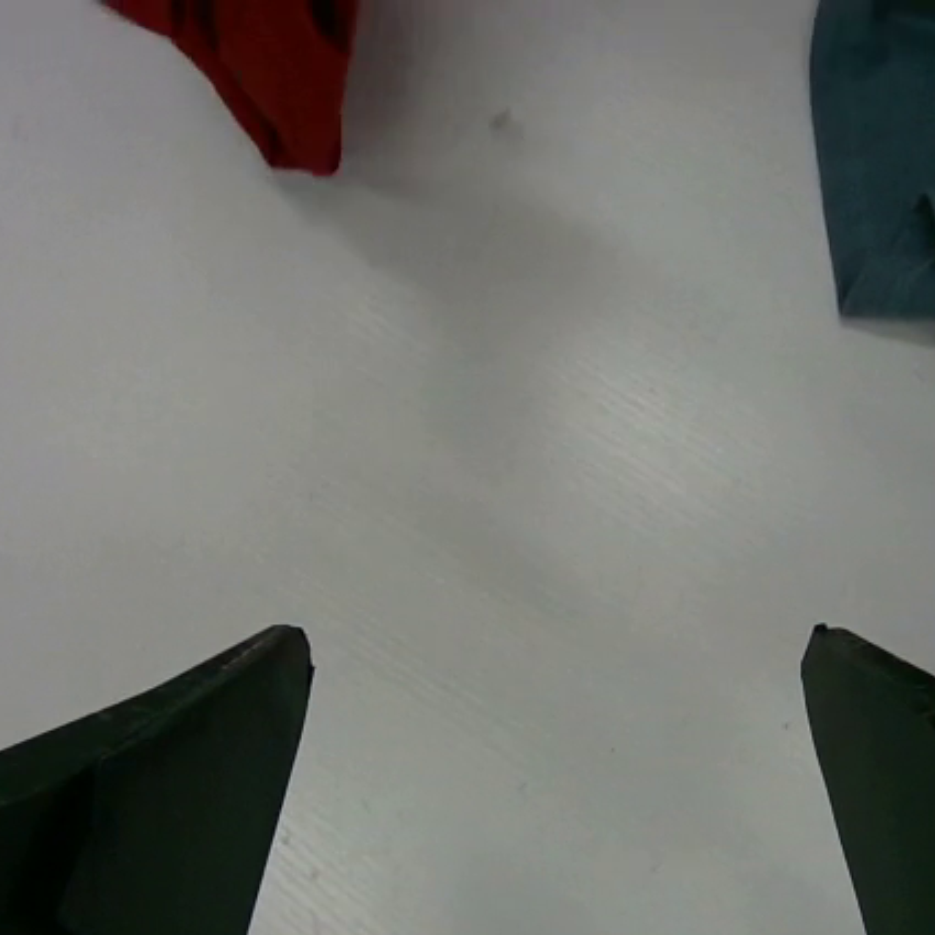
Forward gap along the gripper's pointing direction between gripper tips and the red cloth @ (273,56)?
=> about 8.9 inches
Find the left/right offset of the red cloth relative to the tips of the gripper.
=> 3.8 inches to the left
